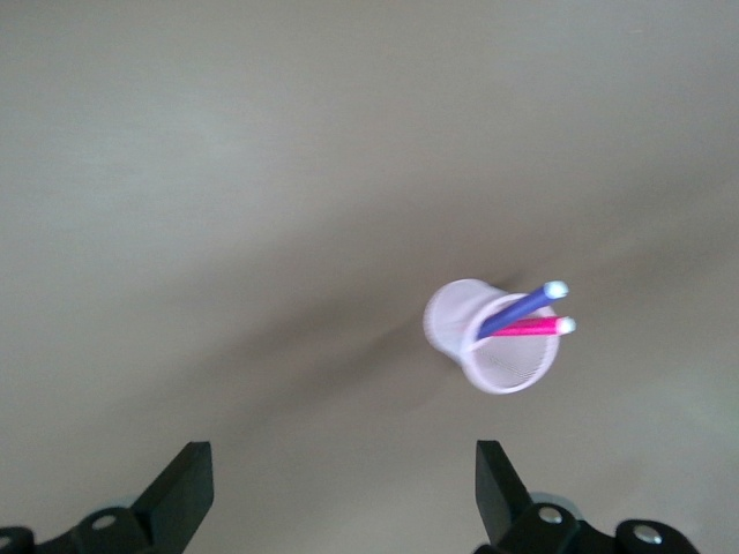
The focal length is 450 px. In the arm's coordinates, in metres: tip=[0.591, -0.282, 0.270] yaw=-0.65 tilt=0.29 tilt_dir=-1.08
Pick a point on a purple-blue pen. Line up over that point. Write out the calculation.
Purple-blue pen: at (550, 291)
Where the gripper would land: (286, 290)
Offset right in the image ≈ 0.209 m
Offset up in the image ≈ 0.007 m
Image right, in the arm's axes = (cos(yaw), sin(yaw)) = (cos(-0.65), sin(-0.65)) = (0.796, -0.605)
Image up, in the arm's axes = (-sin(yaw), cos(yaw)) = (0.605, 0.796)
Move = offset right × image right + offset up × image up = 0.209 × (0.796, -0.605) + 0.007 × (0.605, 0.796) = (0.171, -0.121) m
Goal = tip + move = (0.591, -0.282) + (0.171, -0.121) = (0.762, -0.403) m
Length of the move = √(0.171² + (-0.121)²) = 0.209 m
Lined up before moving (within 0.02 m)? 0.209 ≥ 0.02, so no
